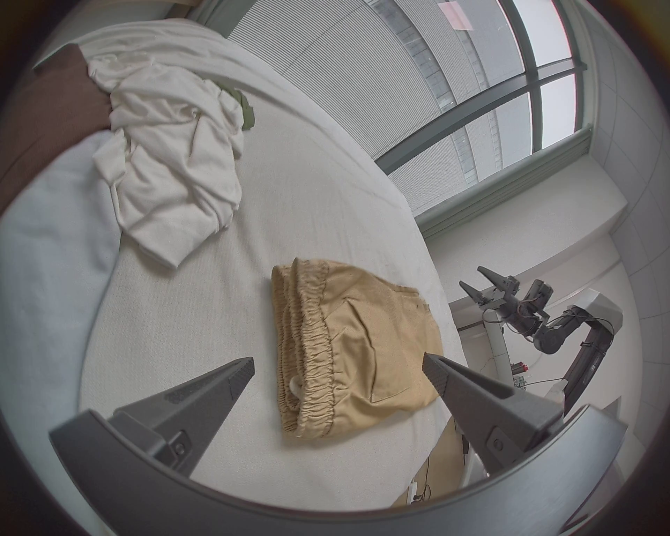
[request] Let me know the depth of the spot at pixel <303, 243>. (in cm)
[reply] About 23.4 centimeters.
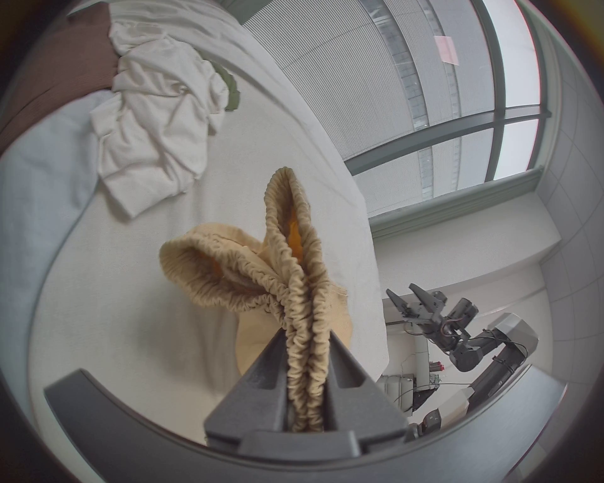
[request] Let me know the depth of the spot at pixel <404, 364>. (in cm)
[reply] About 168.3 centimeters.
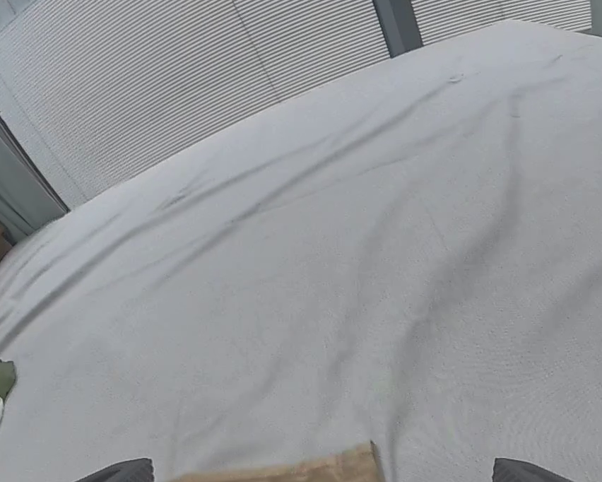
[request] Let me know the depth of the spot at pixel <90, 437>. (in cm)
[reply] About 31.8 centimeters.
